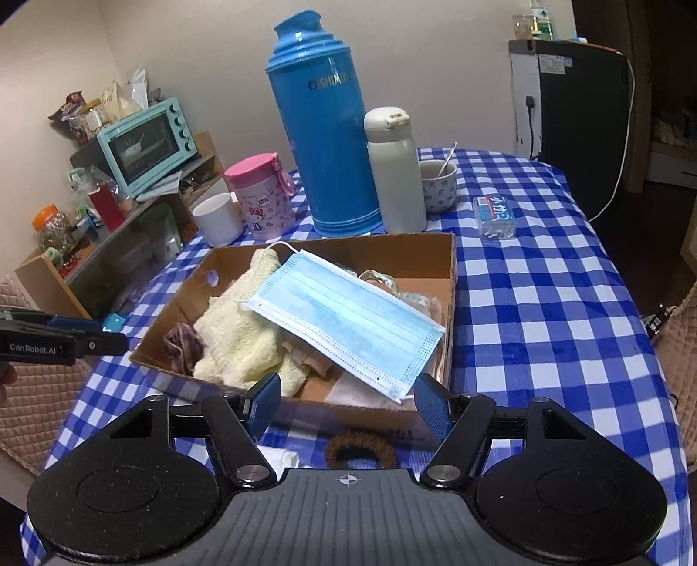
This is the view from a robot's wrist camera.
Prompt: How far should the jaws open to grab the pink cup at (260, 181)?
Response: 10.0 cm

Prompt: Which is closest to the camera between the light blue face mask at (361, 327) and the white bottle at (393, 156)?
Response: the light blue face mask

